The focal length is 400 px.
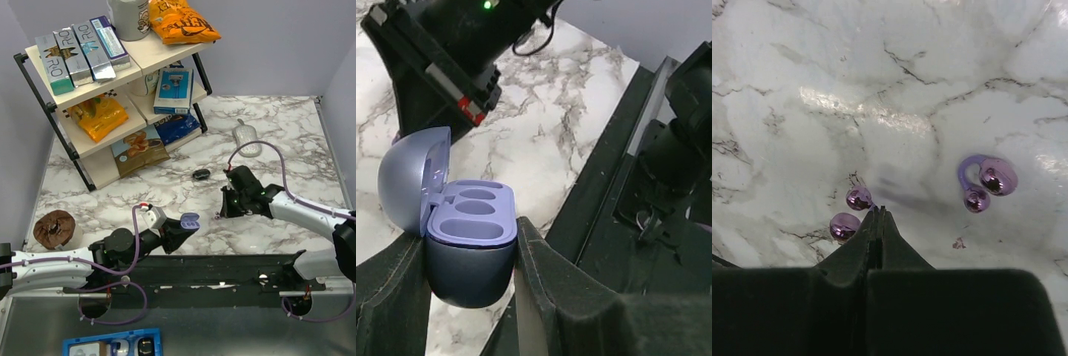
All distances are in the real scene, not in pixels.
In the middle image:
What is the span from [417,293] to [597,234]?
0.955ft

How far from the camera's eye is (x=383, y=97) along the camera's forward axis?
393 millimetres

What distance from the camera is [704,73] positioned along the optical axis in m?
0.372

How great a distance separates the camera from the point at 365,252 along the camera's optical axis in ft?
0.926

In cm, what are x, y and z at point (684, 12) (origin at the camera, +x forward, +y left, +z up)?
(64.2, -23.3, 25.7)

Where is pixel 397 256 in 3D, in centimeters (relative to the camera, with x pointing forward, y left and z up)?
(10.0, 3.5, -2.0)

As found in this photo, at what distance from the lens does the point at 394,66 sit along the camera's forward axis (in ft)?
0.841

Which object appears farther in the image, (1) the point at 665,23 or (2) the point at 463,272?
(1) the point at 665,23

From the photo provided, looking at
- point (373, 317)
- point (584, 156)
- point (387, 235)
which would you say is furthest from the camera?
point (584, 156)

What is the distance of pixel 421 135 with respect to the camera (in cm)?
12.4

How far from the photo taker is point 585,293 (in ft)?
0.261

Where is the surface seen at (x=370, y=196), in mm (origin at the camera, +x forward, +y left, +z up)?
(314, 134, -15)

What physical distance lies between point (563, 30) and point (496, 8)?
1.431 feet

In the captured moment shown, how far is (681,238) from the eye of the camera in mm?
418

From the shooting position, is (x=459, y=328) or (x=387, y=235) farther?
(x=387, y=235)

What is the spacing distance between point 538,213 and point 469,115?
0.146 metres

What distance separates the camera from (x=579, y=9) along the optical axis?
687 mm

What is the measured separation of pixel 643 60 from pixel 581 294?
27.22 inches

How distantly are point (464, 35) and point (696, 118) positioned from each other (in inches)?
9.14

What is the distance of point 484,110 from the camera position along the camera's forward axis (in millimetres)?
256

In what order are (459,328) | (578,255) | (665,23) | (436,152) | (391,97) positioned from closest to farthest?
1. (436,152)
2. (459,328)
3. (578,255)
4. (391,97)
5. (665,23)

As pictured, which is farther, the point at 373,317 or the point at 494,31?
the point at 494,31
